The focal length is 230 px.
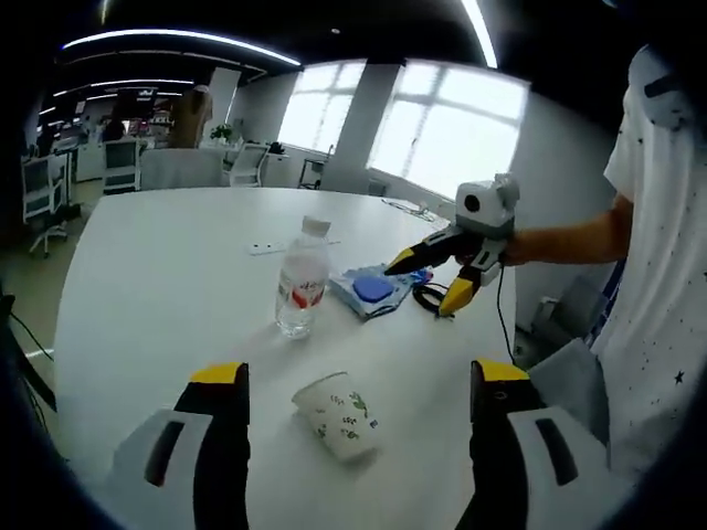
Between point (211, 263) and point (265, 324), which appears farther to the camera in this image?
point (211, 263)

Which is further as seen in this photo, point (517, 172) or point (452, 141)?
point (452, 141)

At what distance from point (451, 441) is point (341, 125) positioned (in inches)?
149.63

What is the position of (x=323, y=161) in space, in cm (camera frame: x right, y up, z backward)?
(-58.6, 157.2, -335.7)

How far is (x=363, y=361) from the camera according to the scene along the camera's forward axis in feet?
1.041

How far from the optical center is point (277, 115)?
3.935m

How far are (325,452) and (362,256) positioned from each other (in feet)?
1.715

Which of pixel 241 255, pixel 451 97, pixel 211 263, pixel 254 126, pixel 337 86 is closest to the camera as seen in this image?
pixel 211 263

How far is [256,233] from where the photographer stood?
0.574 metres

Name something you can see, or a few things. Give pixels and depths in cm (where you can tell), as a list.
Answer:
- bottle [302, 276]: 26.6 cm
- table [155, 276]

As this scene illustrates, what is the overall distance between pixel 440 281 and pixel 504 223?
0.448 metres

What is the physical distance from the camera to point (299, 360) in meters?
0.283

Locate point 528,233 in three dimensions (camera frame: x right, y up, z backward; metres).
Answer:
(0.248, 0.043, -0.276)

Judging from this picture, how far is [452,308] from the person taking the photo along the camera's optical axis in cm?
22.4

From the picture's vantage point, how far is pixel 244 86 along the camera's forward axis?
453.9cm

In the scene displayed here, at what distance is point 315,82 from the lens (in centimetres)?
330.1

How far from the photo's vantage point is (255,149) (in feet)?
7.111

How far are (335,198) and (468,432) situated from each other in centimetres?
125.8
